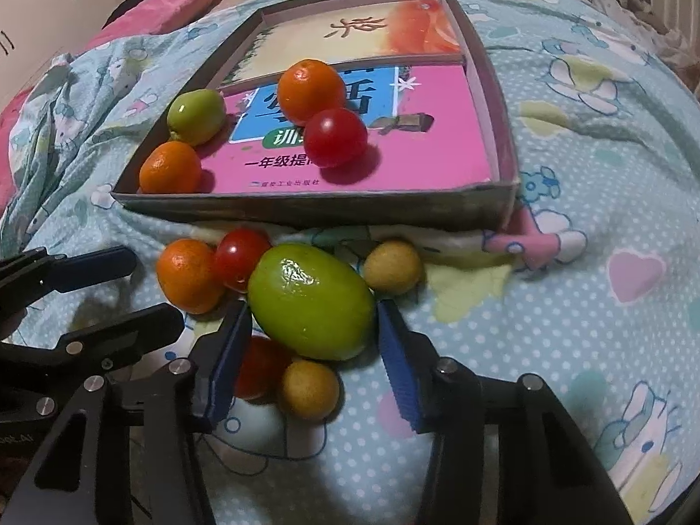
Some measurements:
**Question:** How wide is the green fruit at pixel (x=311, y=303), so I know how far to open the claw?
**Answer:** 5.1 cm or so.

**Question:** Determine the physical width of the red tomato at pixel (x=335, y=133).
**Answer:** It measures about 3.1 cm.

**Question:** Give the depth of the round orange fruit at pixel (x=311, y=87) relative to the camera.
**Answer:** 15.3 cm, roughly.

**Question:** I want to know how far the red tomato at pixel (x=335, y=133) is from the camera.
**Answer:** The camera is 13.2 cm from the red tomato at pixel (x=335, y=133).

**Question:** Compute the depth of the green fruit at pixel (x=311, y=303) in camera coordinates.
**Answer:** I'd say 10.3 cm.

